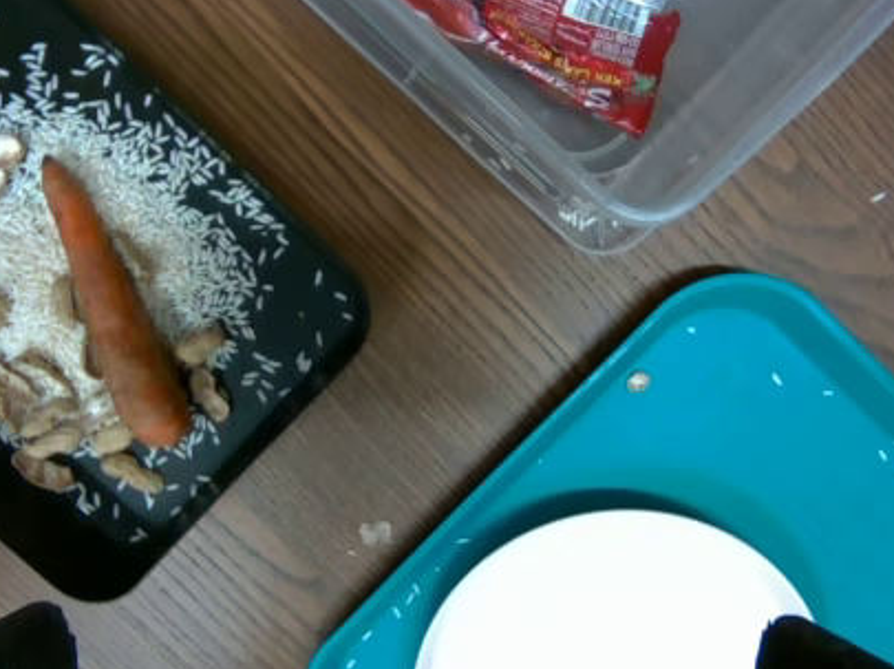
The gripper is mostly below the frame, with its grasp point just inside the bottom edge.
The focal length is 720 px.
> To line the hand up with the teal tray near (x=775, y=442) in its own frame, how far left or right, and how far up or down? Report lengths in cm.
Right: 15.9 cm, then down: 8.8 cm.
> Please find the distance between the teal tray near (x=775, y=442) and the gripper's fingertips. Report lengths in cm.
Around 27.4 cm.
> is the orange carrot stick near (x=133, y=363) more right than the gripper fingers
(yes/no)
No.
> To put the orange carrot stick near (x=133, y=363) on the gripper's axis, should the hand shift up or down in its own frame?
Down.
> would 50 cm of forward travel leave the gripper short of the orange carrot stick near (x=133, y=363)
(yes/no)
No.
